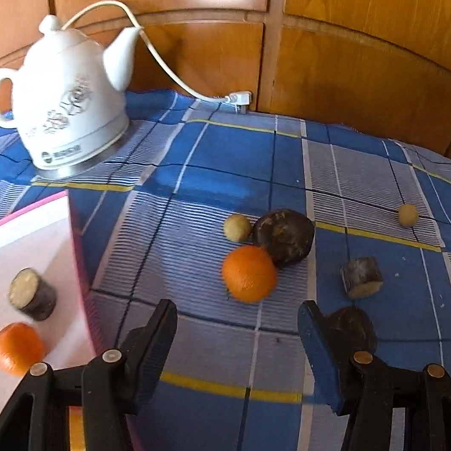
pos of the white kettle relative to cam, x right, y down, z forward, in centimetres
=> -17.3, -15.3, 19.7
